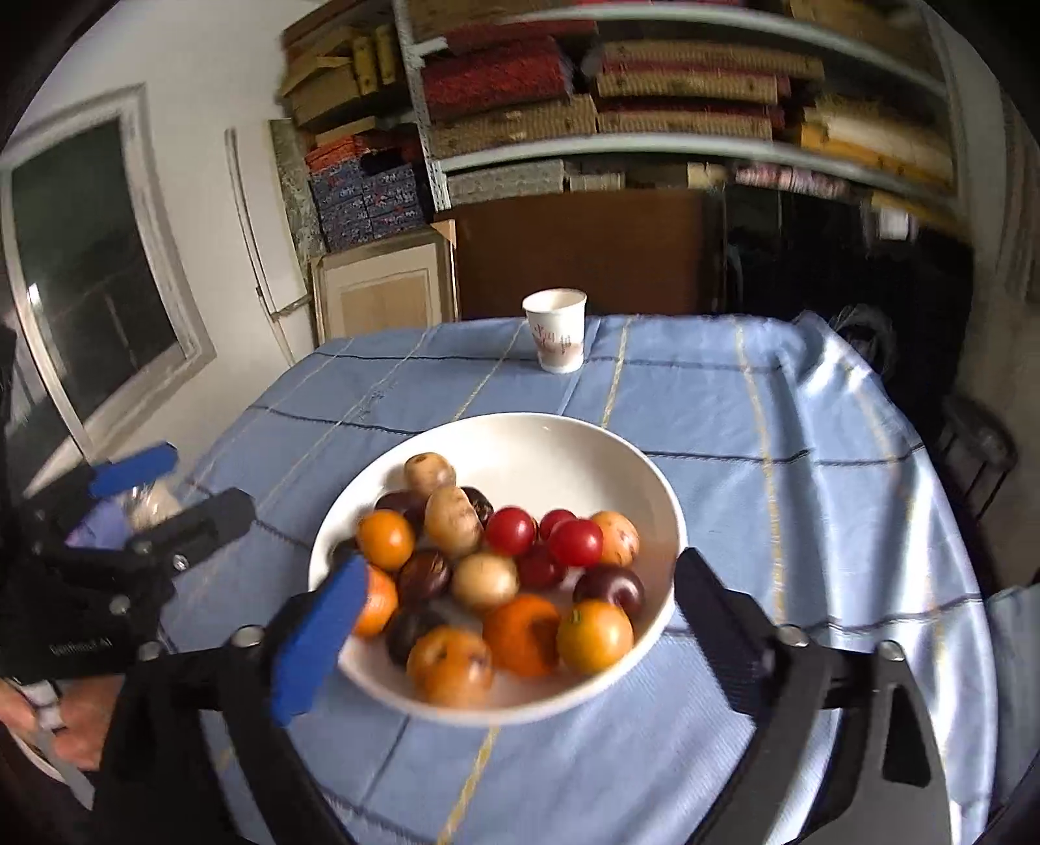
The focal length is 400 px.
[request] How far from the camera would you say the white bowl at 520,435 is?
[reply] 0.347 m or so.
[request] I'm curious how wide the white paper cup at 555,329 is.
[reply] Probably around 0.062 m.
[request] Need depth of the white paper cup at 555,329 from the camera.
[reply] The white paper cup at 555,329 sits about 0.432 m away.
